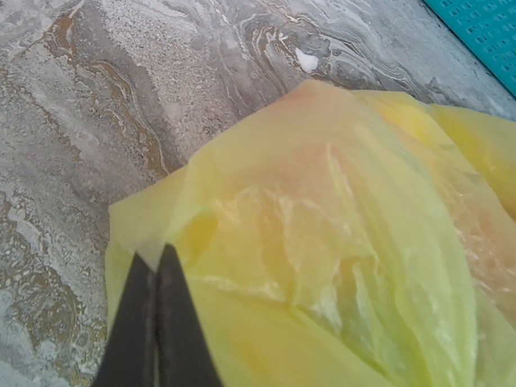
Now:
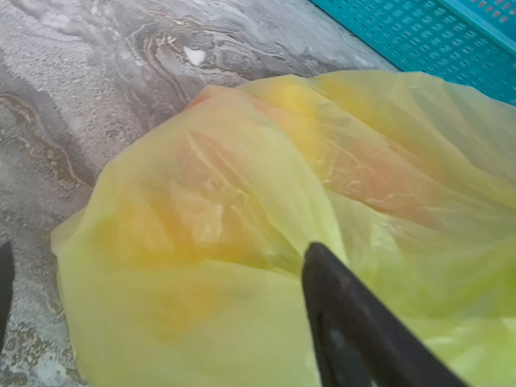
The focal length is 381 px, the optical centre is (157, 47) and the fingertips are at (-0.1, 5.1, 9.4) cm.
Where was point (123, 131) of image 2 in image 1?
[221, 130]
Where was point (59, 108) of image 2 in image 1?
[157, 89]
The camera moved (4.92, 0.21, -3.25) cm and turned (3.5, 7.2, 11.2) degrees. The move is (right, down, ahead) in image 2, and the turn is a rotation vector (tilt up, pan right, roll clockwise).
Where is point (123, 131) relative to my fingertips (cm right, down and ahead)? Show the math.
Same point in image 1: (221, 130)
Lens distortion: small
Corrected for the turn = (221, 130) rotated by (-3.5, -7.2, -11.2) degrees = (190, 144)
Disparity in x = 190 - 123 = 67 px
Pixels from centre = 190 - 157 = 33 px
Depth = (focal length × move right - pixels from centre × move ahead) / disparity = (381 × 4.92 - 33 × (-3.25)) / 67 = (1874.52 - (-107.25)) / 67 = 1981.77 / 67 = 29.6 cm
Right of the camera ≈ -2.6 cm
Down from the camera ≈ 6.1 cm
From the fingertips = (right, down, depth) - fingertips = (-2.6, 6.1, 29.6) - (-0.1, 5.1, 9.4) = (-2.5, 1.0, 20.2) cm
Between the fingers? no
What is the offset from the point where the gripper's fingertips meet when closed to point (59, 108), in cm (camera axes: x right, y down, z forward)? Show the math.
Same point in image 1: (157, 89)
Lens distortion: small
Corrected for the turn = (157, 89) rotated by (-3.5, -7.2, -11.2) degrees = (120, 117)
Disparity in x = 120 - 59 = 61 px
Pixels from centre = 120 - 157 = -37 px
Depth = (focal length × move right - pixels from centre × move ahead) / disparity = (381 × 4.92 - (-37) × (-3.25)) / 61 = (1874.52 - 120.25) / 61 = 1754.27 / 61 = 28.8 cm
Right of the camera ≈ -7.4 cm
Down from the camera ≈ 4.3 cm
From the fingertips = (right, down, depth) - fingertips = (-7.4, 4.3, 28.8) - (-0.1, 5.1, 9.4) = (-7.3, -0.8, 19.4) cm
Between the fingers? no
